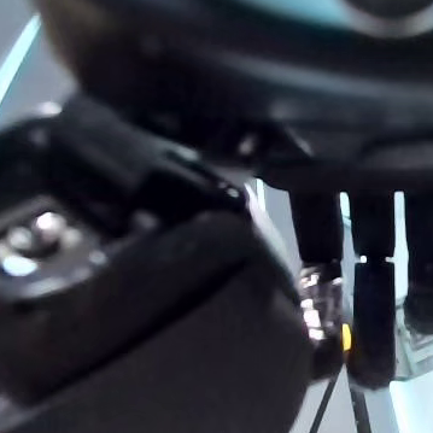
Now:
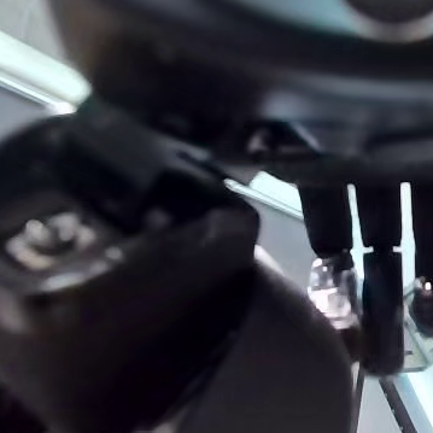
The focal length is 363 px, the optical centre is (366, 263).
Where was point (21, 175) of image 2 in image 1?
on the gripper
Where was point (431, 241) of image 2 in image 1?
moved
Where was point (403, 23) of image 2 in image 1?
moved
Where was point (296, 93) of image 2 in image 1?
moved
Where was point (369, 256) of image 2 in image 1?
moved
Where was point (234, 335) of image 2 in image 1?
moved
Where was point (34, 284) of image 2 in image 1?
moved
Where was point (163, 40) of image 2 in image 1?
on the gripper
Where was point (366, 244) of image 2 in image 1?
moved
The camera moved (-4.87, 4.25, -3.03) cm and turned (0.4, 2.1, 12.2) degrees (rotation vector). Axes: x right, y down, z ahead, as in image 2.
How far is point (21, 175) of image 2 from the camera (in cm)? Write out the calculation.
Match in image 1: it moves with the camera, so can't triangulate
Depth ≈ 4.6 cm
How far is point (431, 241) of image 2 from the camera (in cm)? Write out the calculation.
Match in image 1: it moved, so can't triangulate
Depth ≈ 11.5 cm
